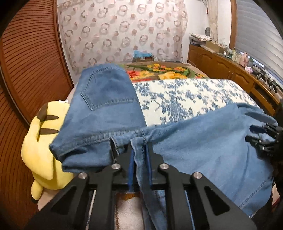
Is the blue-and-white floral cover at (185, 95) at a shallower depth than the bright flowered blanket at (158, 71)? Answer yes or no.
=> Yes.
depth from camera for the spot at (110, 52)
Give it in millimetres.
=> 1568 millimetres.
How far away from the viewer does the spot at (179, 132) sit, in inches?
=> 5.6 inches.
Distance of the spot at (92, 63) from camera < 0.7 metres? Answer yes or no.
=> No.
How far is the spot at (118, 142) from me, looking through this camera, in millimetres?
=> 114 millimetres.
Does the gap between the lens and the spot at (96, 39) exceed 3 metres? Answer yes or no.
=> No.
